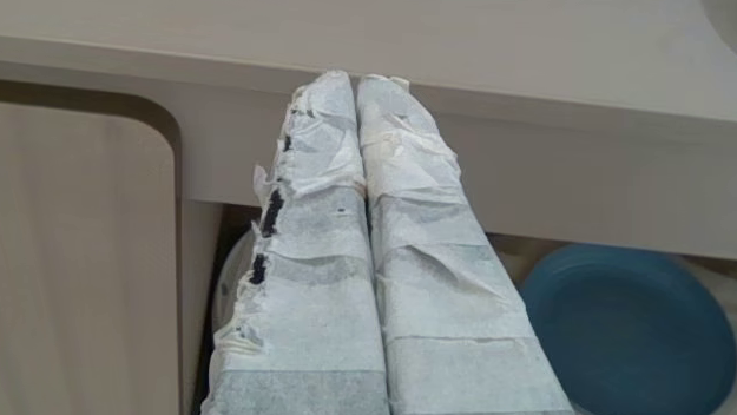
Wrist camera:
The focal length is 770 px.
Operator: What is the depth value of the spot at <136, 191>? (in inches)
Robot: Approx. 13.8 in.
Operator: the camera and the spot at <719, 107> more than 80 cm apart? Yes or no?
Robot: No.
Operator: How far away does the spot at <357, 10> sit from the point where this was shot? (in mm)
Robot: Approx. 335 mm.
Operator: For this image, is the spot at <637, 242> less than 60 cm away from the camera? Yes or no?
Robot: Yes.
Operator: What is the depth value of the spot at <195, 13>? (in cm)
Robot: Approx. 31.5 cm.
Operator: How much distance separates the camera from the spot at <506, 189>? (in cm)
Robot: Approx. 35.6 cm.
